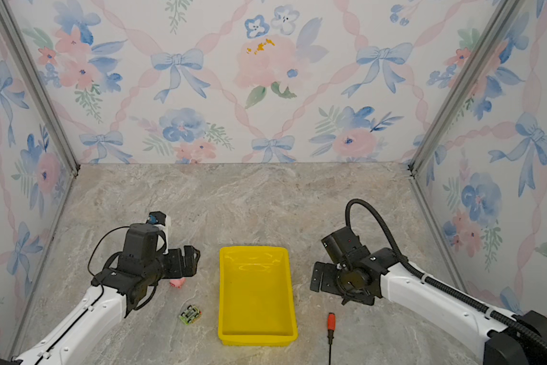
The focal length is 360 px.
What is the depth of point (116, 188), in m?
1.167
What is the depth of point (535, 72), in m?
0.792
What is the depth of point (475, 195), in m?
0.974
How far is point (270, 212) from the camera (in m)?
1.107
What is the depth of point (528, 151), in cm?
80.7
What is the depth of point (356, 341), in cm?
86.3
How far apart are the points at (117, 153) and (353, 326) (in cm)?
90.0
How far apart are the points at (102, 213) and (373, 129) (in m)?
0.895
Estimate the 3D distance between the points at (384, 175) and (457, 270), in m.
0.357
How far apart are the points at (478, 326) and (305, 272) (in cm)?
52.8
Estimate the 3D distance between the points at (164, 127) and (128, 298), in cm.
67.8
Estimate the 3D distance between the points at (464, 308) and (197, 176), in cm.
85.3
